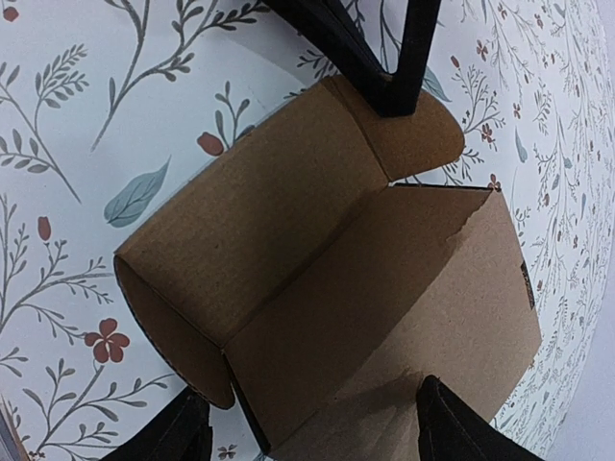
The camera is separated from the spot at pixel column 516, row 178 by 20 cm.
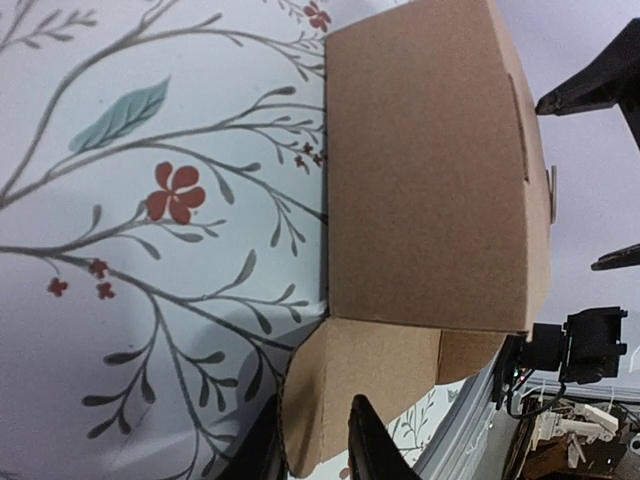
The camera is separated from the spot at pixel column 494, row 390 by 32 cm.
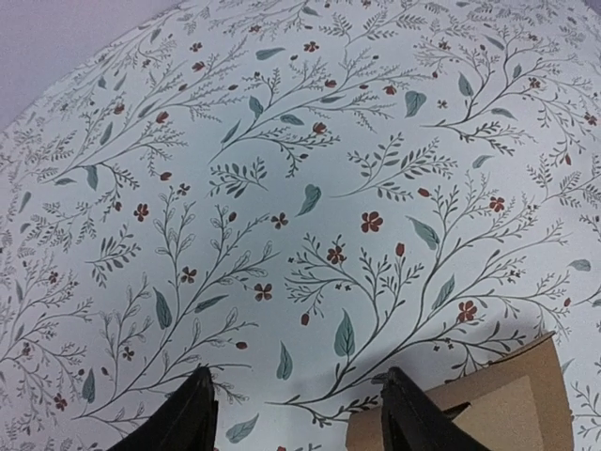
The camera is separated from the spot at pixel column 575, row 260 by 19 cm.
